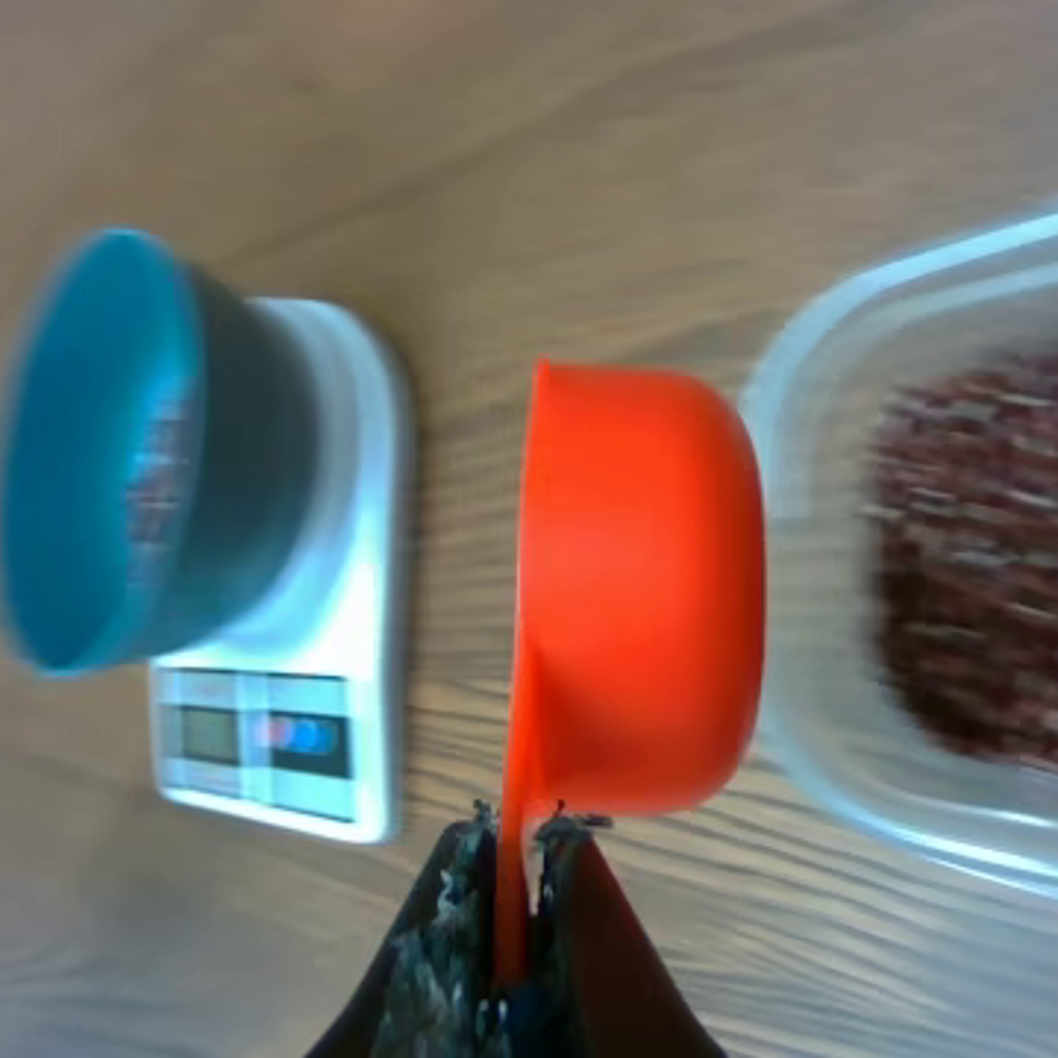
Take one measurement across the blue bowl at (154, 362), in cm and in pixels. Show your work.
Real size: about 13.5 cm
Edge pixels: (117, 663), (191, 268)
Apparent size = sqrt((191 - 117)^2 + (663 - 268)^2) = 402 px
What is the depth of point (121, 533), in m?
0.428
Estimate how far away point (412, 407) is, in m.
0.391
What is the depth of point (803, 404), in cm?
20.2
